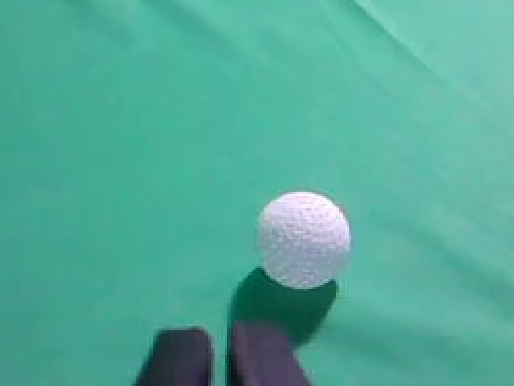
From the look of it, the white dimpled ball is 41 centimetres from the camera.
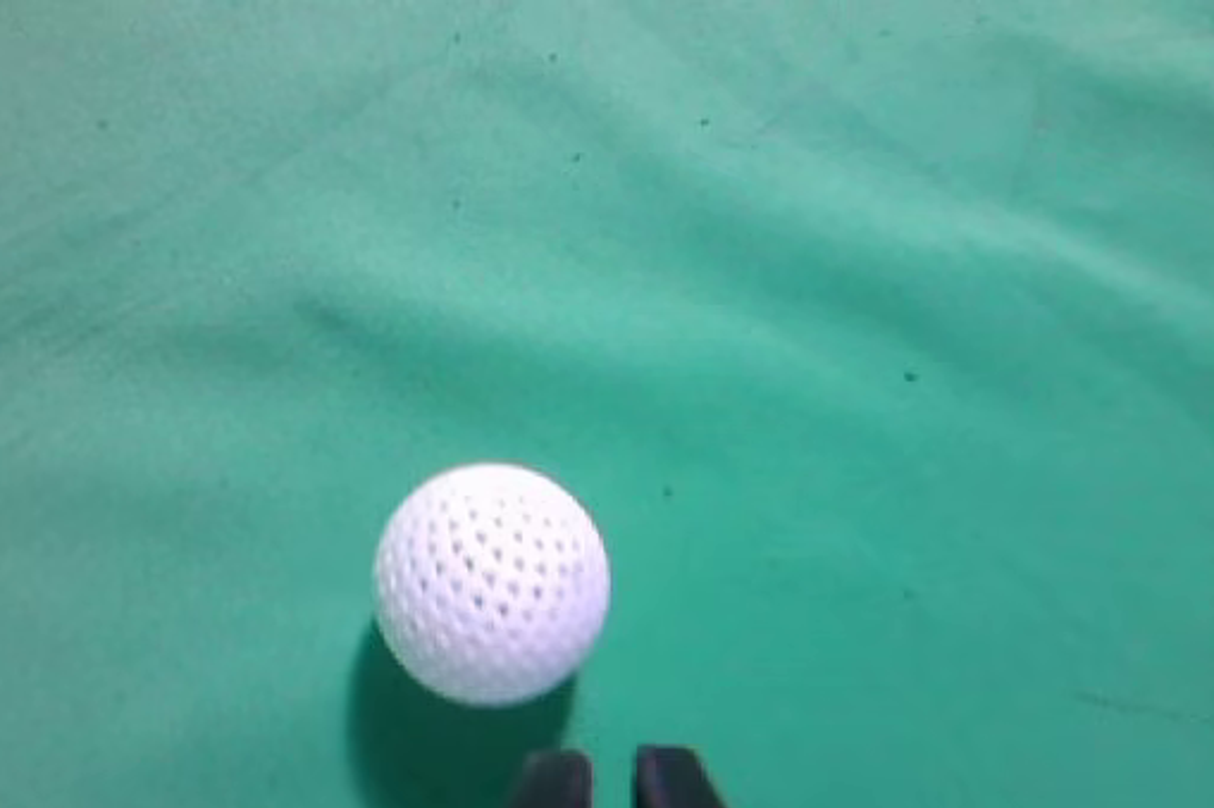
From the look of it, the white dimpled ball is 18 centimetres from the camera.
